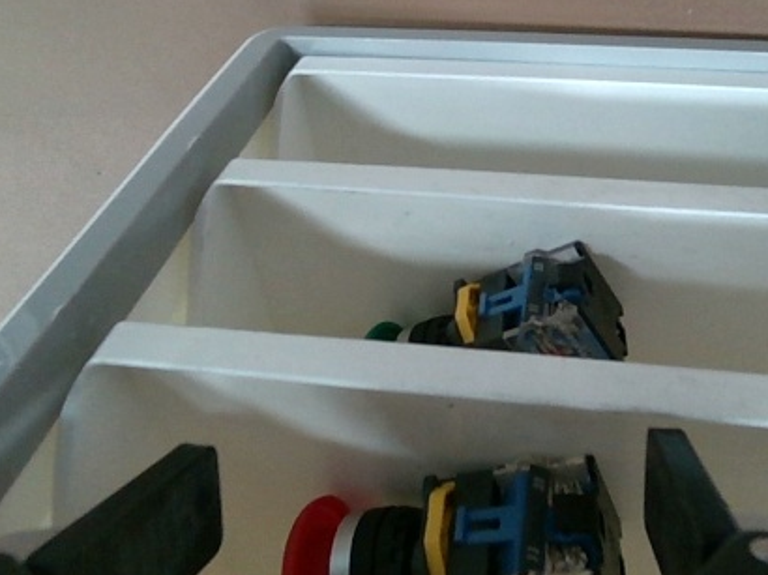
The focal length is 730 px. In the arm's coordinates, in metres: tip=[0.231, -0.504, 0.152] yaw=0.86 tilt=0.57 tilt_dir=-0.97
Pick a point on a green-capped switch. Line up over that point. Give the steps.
Green-capped switch: pixel (531, 308)
Where the gripper would land: (438, 444)
Offset right in the image ≈ 0.018 m
Offset up in the image ≈ 0.001 m
Image right, in the arm's axes = (cos(yaw), sin(yaw)) = (cos(0.86), sin(0.86)) = (0.652, 0.758)
Image up, in the arm's axes = (-sin(yaw), cos(yaw)) = (-0.758, 0.652)
Move = offset right × image right + offset up × image up = 0.018 × (0.652, 0.758) + 0.001 × (-0.758, 0.652) = (0.011, 0.014) m
Target = tip + move = (0.231, -0.504) + (0.011, 0.014) = (0.242, -0.490) m
Length of the move = √(0.011² + 0.014²) = 0.018 m
Lined up already (within 0.02 m)? 0.018 < 0.02, so yes
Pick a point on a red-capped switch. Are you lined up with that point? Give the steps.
Red-capped switch: pixel (454, 555)
Where the gripper would land: (438, 444)
Offset right in the image ≈ 0.007 m
Offset up in the image ≈ -0.010 m
Image right, in the arm's axes = (cos(yaw), sin(yaw)) = (cos(0.86), sin(0.86)) = (0.652, 0.758)
Image up, in the arm's axes = (-sin(yaw), cos(yaw)) = (-0.758, 0.652)
Move = offset right × image right + offset up × image up = 0.007 × (0.652, 0.758) + (-0.010) × (-0.758, 0.652) = (0.012, -0.001) m
Target = tip + move = (0.231, -0.504) + (0.012, -0.001) = (0.243, -0.505) m
Length of the move = √(0.012² + (-0.001)²) = 0.012 m
Lined up (within 0.02 m)? 0.012 < 0.02, so yes
